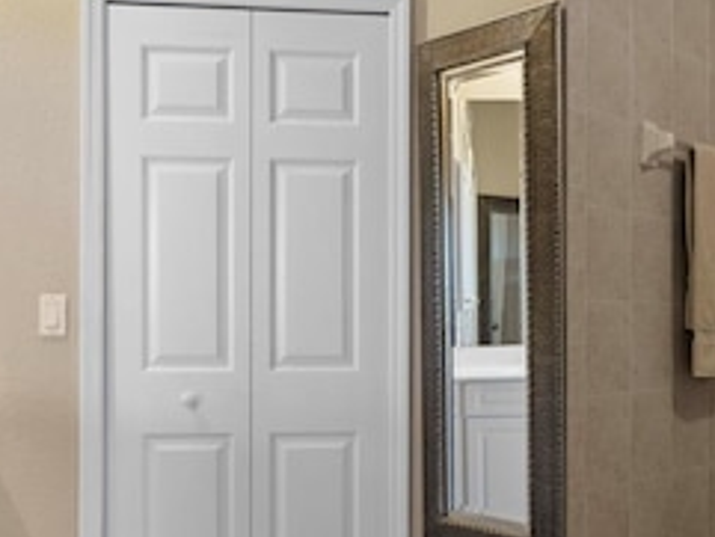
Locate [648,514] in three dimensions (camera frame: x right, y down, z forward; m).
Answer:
(0.84, 0.72, 2.31)

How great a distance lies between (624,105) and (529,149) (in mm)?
319

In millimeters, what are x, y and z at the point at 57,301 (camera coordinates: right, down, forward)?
(-801, 102, 2723)

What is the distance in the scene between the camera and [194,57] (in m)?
2.71

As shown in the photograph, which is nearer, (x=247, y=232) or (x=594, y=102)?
(x=594, y=102)

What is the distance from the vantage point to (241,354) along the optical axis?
2653 millimetres

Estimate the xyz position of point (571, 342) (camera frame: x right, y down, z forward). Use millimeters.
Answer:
(563, 195, 2153)

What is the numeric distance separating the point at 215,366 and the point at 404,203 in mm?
731

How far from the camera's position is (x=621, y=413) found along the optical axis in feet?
7.41

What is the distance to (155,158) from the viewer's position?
2.71 meters

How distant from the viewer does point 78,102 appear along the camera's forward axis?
2746mm

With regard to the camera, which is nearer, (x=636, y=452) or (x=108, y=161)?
(x=636, y=452)

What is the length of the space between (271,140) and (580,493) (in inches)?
53.9

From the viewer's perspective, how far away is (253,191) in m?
2.67

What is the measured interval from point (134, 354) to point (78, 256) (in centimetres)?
32

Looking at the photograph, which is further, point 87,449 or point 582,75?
point 87,449

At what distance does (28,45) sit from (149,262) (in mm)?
694

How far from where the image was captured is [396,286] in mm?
2591

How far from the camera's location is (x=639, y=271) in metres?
2.33

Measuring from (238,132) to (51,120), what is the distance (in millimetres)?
513

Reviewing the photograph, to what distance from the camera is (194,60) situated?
271 centimetres
